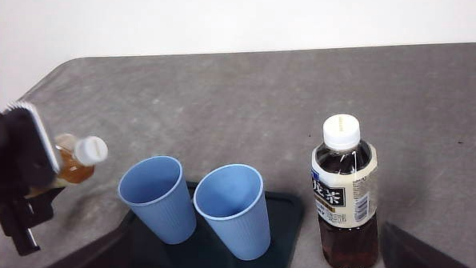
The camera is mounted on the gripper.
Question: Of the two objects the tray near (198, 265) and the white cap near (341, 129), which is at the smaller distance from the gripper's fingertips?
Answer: white cap

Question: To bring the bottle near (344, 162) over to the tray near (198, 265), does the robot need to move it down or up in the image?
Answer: down

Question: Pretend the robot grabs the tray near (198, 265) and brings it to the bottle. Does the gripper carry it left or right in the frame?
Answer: right

